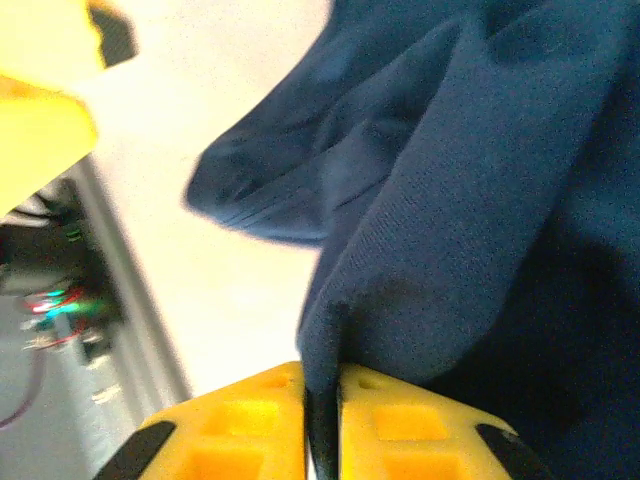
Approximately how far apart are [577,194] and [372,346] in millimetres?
68

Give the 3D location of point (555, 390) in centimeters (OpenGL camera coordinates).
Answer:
(6.3, -4.0, -10.4)

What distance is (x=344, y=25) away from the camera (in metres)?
0.172

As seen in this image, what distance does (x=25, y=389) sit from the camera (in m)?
0.441

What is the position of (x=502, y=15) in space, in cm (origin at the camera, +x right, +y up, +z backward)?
(6.3, 7.6, -13.2)

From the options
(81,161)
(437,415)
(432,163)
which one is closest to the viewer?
(437,415)

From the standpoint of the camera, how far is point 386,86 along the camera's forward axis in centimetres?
14.5

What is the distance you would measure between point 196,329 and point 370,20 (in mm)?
201

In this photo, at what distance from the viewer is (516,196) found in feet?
0.290

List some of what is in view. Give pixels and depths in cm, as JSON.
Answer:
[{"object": "navy cloth", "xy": [480, 180], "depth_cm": 8.8}]

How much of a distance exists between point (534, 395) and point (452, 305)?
44 mm

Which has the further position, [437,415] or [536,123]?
[536,123]

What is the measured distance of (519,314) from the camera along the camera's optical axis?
0.349 ft

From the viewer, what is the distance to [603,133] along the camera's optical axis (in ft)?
0.342

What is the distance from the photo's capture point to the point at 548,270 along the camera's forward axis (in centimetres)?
10.7

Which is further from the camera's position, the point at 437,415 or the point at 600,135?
the point at 600,135

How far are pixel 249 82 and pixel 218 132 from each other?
3.8 centimetres

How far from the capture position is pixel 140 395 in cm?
28.9
